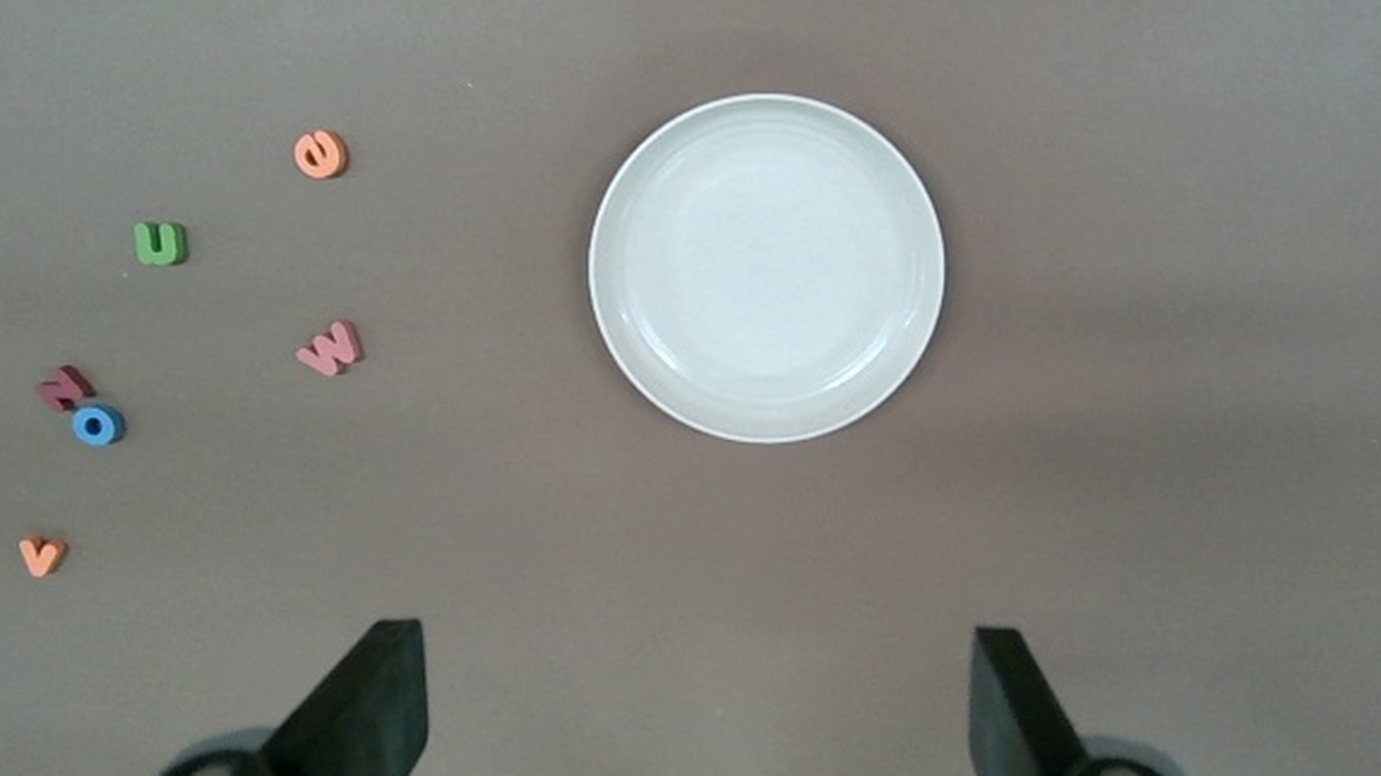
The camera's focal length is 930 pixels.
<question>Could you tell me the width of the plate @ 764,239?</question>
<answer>7.8 in.</answer>
